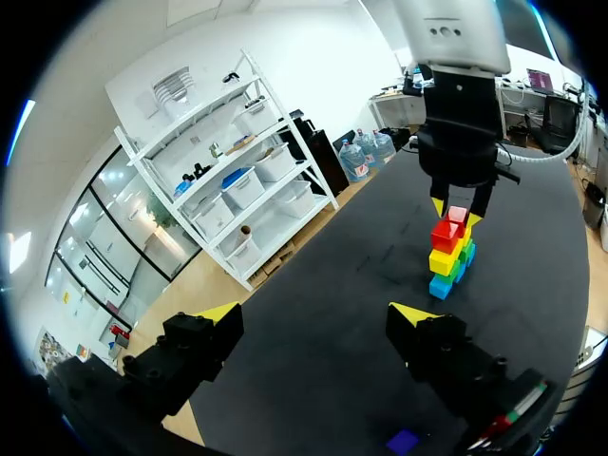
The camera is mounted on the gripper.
From where the picture was taken, the point at (457, 267) is about 23.1 centimetres away.
The 3D distance between the point at (367, 113) and the point at (237, 357) comes to 286.8 centimetres.
The point at (367, 113) lies at roughly 231.3 centimetres from the camera.
